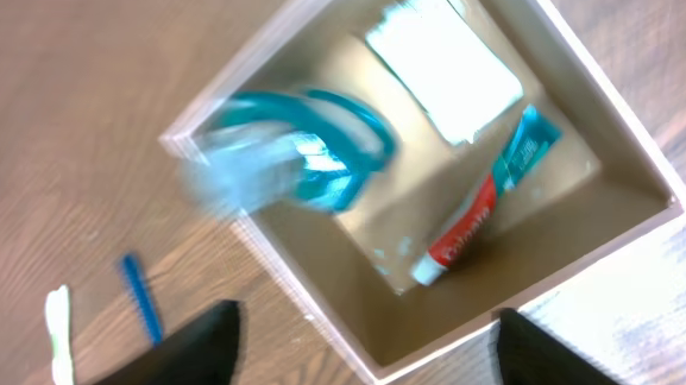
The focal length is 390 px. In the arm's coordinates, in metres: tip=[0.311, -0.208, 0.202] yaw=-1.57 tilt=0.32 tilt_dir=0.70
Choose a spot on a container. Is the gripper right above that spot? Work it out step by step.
Container: pixel (604, 195)
Going straight down, the gripper lands at: (423, 174)
Offset right in the image ≈ 0.113 m
Offset up in the image ≈ 0.000 m
Image right, in the arm's axes = (cos(yaw), sin(yaw)) = (cos(-1.57), sin(-1.57)) = (0.001, -1.000)
Image up, in the arm's axes = (-sin(yaw), cos(yaw)) = (1.000, 0.001)
Move = offset right · image right + offset up · image up = 0.113 · (0.001, -1.000) + 0.000 · (1.000, 0.001) = (0.000, -0.113) m
Goal = tip + move = (0.311, -0.208) + (0.000, -0.113) = (0.311, -0.321) m
Distance to move = √(0.000² + (-0.113)²) = 0.113 m
Lined up (within 0.02 m)? 0.113 ≥ 0.02, so no
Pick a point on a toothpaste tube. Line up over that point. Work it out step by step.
Toothpaste tube: pixel (535, 137)
Going straight down, the gripper lands at: (423, 174)
Offset right in the image ≈ 0.076 m
Offset up in the image ≈ 0.032 m
Image right, in the arm's axes = (cos(yaw), sin(yaw)) = (cos(-1.57), sin(-1.57)) = (0.001, -1.000)
Image up, in the arm's axes = (-sin(yaw), cos(yaw)) = (1.000, 0.001)
Move = offset right · image right + offset up · image up = 0.076 · (0.001, -1.000) + 0.032 · (1.000, 0.001) = (0.032, -0.076) m
Goal = tip + move = (0.311, -0.208) + (0.032, -0.076) = (0.343, -0.284) m
Distance to move = √(0.032² + (-0.076)²) = 0.082 m
Lined up to begin with (within 0.02 m)? 0.082 ≥ 0.02, so no
